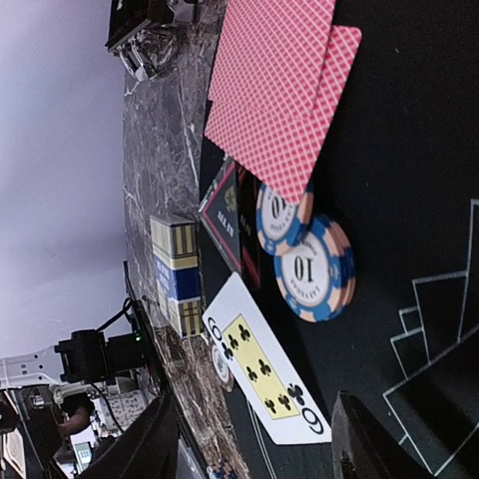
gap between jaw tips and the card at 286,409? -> 6.5 centimeters
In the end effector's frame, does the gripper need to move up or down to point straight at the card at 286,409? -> down
